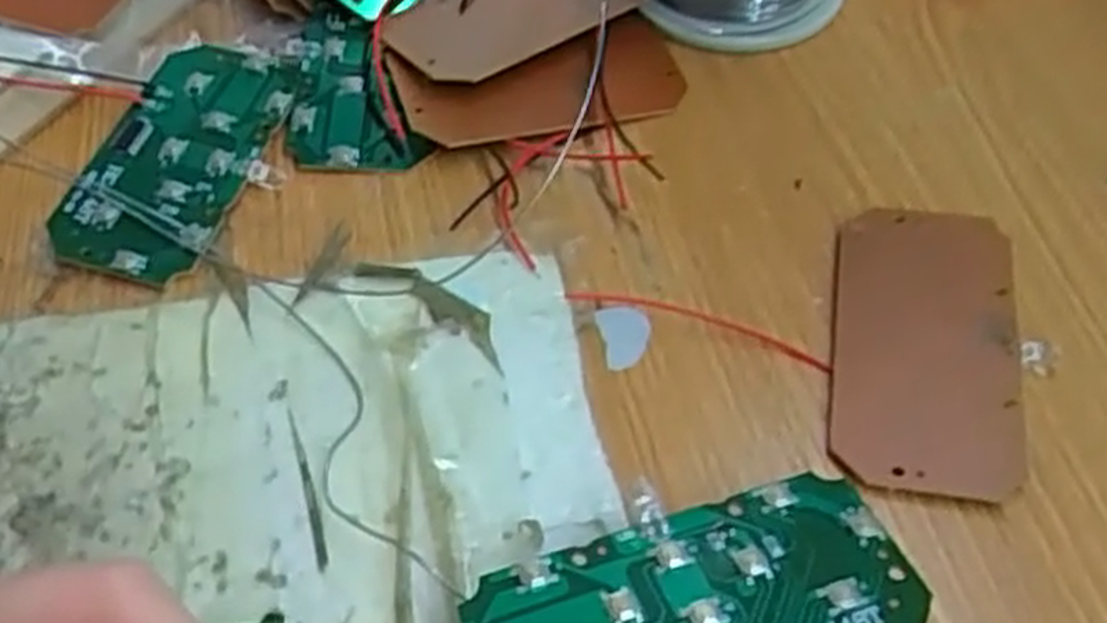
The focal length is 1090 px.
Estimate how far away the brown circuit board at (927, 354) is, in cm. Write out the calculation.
Opposite edges: (927, 212), (927, 493)
Real size ≈ 6.0 cm
Size in pixels = 493 - 212 = 281 px
Distance = focal length · real size / size in pixels = 1090 · 6.0 / 281 = 23.3 cm
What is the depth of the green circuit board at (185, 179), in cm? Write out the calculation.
Opposite edges: (257, 53), (100, 272)
Real size ≈ 6.6 cm
Size in pixels = √((257 - 100)² + (272 - 53)²) = 269 px
Distance = focal length · real size / size in pixels = 1090 · 6.6 / 269 = 26.7 cm
